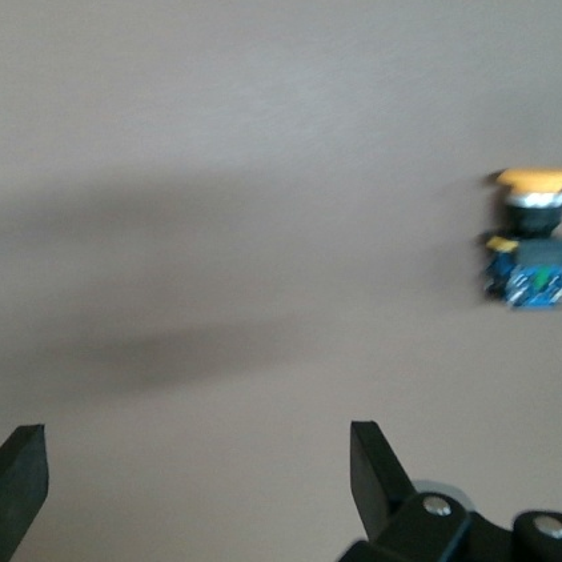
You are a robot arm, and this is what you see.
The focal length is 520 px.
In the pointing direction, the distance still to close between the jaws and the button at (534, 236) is 0.136 m.
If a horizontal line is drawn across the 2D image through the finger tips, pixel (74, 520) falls below it.
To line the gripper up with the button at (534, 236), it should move 0.186 m to the right and 0.049 m up.
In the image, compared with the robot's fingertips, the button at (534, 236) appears higher.
